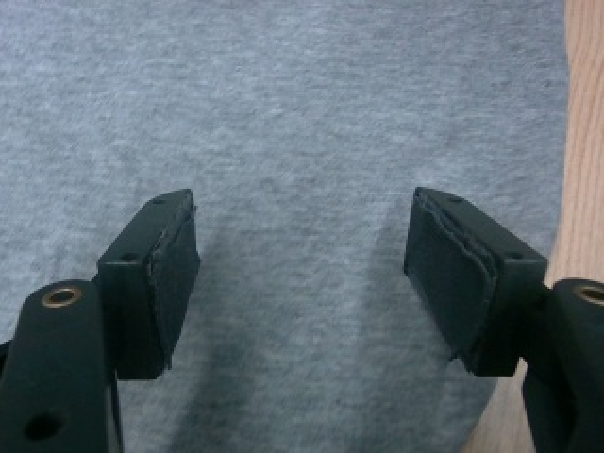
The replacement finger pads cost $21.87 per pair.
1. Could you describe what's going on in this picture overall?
Two dark gripper jaws are held apart over a grey cloth that fills most of the view. Nothing is between the jaws, and a light wood-grained surface shows along the right side.
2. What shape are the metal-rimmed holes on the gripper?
Round, like small rings
3. Determine whether the spot at pixel [29, 327] or the grey cloth at [251, 114] is closer to the camera.
spot at pixel [29, 327]
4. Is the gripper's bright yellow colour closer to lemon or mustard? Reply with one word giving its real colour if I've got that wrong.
Black
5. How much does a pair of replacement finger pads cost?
$21.87 per pair
6. What's nearer the camera in this picture, the spot at pixel [559, 131] or the spot at pixel [299, 361]?
spot at pixel [299, 361]
